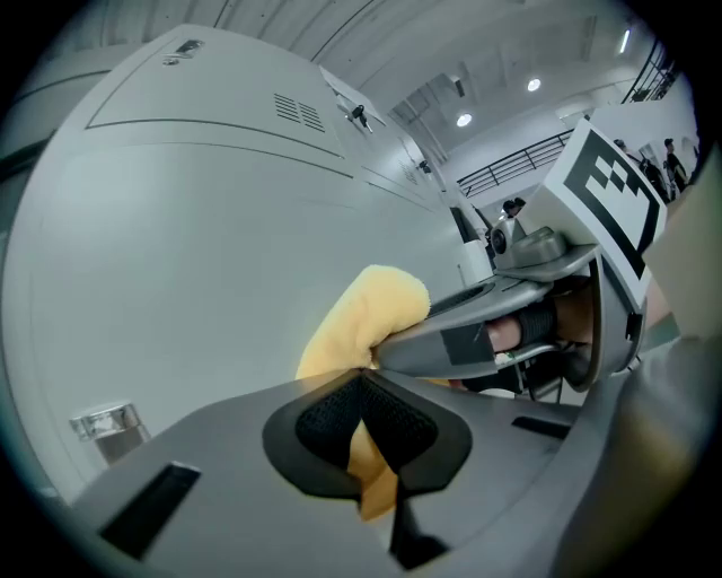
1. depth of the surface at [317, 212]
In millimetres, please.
134 mm.
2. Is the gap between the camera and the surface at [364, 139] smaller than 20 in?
Yes.
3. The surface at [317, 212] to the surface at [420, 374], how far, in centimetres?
Somewhere around 13.9 cm.
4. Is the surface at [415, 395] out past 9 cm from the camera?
No.
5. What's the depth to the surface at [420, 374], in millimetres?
Roughly 87 mm from the viewpoint.
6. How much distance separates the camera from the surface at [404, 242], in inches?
Close to 9.1 in.
